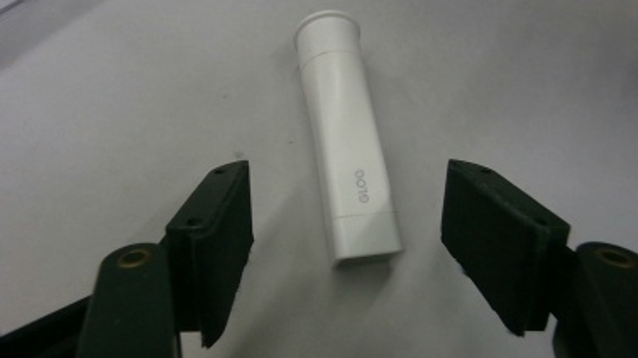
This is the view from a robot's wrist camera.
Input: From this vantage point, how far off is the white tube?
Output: about 11.6 cm
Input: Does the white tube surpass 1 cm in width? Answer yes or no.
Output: yes
